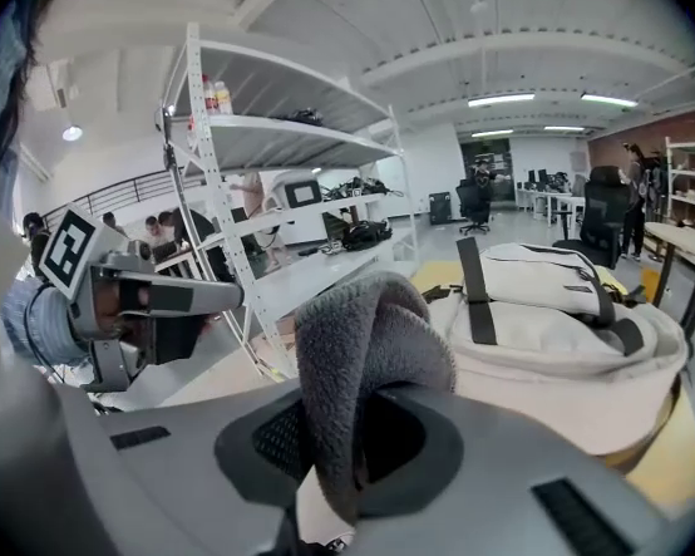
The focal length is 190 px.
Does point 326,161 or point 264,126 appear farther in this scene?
point 326,161

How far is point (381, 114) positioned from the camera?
1.549 meters

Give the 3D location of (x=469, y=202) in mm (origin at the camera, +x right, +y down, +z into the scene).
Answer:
(2396, -1480, 3223)

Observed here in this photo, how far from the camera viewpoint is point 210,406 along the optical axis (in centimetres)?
5.8

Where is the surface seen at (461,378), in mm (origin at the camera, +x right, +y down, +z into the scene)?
(126, 110, 177)

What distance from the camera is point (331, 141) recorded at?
43.04 inches

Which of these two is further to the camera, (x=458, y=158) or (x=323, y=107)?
(x=458, y=158)

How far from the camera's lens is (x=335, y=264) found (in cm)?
123.7

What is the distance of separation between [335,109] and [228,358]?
7.059 feet

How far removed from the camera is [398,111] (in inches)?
126.56

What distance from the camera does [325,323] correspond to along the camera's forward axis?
66mm

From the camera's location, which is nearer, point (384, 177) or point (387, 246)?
point (387, 246)

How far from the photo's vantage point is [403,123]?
365.1cm

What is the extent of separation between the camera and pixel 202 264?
3.123 feet

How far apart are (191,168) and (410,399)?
1282mm

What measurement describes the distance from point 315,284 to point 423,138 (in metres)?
5.733

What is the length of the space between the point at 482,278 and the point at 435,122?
19.716 ft

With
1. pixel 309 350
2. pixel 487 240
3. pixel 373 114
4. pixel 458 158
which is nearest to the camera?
pixel 309 350

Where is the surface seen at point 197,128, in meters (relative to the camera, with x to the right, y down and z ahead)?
(-0.506, -0.513, 0.442)

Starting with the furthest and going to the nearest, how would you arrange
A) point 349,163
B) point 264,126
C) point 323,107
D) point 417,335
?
1. point 349,163
2. point 323,107
3. point 264,126
4. point 417,335

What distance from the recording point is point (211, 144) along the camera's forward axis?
1.609 ft

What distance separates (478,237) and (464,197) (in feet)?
2.806

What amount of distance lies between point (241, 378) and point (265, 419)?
148.9 cm
